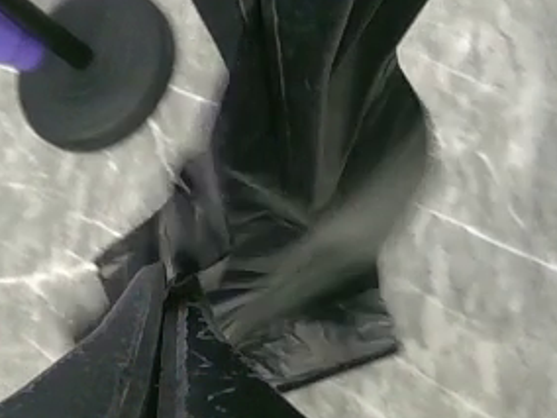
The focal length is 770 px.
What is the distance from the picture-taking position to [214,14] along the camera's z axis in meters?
0.12

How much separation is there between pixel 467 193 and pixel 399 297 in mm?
65

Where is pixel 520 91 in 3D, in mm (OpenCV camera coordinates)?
(126, -62, 415)

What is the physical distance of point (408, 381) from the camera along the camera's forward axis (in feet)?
1.29

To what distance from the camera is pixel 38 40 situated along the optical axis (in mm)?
450

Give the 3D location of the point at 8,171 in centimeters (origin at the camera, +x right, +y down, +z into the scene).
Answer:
(-18.4, -2.5, 50.8)

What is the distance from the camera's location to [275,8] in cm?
11.4

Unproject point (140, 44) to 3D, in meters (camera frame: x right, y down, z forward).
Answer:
(-0.089, -0.105, 0.483)

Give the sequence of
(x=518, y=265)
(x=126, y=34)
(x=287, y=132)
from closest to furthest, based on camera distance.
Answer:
(x=287, y=132), (x=518, y=265), (x=126, y=34)

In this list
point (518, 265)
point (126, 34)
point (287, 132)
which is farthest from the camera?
point (126, 34)

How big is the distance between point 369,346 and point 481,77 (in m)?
0.16

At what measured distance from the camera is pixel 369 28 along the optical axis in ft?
0.44

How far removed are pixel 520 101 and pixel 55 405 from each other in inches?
14.66

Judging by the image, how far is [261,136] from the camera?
0.451 feet

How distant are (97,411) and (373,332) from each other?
1.088 ft

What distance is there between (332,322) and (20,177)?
0.778 ft

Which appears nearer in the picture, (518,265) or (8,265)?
(518,265)

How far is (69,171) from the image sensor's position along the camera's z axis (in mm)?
492

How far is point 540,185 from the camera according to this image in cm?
40.0

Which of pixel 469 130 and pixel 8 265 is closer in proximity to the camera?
pixel 469 130

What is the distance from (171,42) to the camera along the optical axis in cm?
48.9
